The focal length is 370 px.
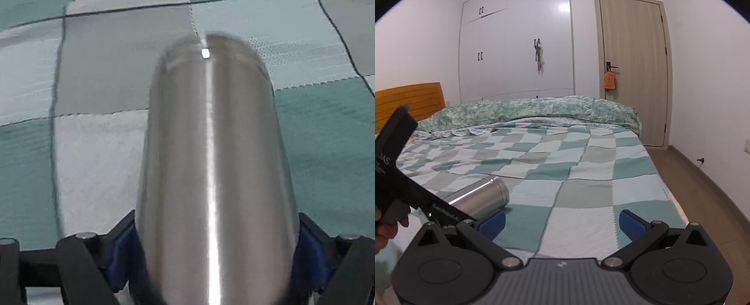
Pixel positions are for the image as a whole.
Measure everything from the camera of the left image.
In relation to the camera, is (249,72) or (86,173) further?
(86,173)

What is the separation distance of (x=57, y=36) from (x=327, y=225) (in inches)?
8.88

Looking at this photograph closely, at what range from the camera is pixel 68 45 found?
25.4 centimetres

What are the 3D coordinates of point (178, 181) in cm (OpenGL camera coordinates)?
(-0.3, -0.9, -11.9)

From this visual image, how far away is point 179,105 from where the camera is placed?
134 mm

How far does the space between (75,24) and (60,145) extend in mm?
111

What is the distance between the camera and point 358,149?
0.198m

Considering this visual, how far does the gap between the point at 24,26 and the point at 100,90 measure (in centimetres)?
10.7

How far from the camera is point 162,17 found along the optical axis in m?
0.268

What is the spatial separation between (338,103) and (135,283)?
0.168m

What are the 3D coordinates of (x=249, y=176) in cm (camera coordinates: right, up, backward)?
(2.0, -0.8, -11.8)

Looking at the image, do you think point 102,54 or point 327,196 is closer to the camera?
point 327,196

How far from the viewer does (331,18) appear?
0.850ft

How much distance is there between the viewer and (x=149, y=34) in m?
0.257

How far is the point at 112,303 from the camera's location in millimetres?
73

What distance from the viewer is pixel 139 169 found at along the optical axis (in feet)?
0.656

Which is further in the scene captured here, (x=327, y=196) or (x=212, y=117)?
(x=327, y=196)
